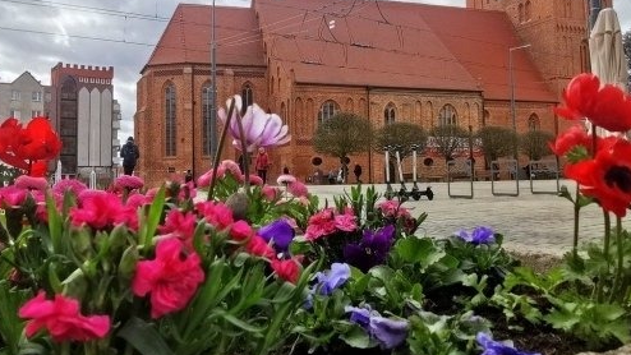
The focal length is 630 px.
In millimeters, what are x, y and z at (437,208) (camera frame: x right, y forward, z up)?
(2512, 12788, -639)

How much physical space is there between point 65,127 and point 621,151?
80.9 metres

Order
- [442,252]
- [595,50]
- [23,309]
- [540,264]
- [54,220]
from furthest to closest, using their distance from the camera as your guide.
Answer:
[595,50] → [540,264] → [442,252] → [54,220] → [23,309]

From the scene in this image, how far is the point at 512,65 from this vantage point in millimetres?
53879

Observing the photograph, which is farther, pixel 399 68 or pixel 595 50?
pixel 399 68

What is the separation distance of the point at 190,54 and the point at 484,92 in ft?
78.2

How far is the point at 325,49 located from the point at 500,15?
18.8 metres

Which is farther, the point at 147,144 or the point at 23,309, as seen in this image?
the point at 147,144

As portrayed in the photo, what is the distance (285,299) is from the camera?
1.37 metres

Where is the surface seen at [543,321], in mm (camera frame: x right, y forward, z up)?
(672, 1824, -423)

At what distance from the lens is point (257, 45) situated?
50603mm

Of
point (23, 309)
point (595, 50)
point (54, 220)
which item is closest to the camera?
point (23, 309)

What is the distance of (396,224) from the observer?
277 cm

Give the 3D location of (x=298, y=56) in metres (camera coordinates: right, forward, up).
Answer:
(-1.26, 47.54, 9.18)

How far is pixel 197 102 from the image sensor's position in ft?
158

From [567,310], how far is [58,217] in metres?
1.21

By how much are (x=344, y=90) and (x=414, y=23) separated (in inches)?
407

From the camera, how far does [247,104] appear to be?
232cm

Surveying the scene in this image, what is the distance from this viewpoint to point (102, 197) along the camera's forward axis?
120 centimetres

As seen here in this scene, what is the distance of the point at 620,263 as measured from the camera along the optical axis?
5.01 feet

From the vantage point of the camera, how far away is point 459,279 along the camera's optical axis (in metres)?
2.09

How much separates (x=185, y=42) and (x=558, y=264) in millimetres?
48876

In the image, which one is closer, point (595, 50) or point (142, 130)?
point (595, 50)
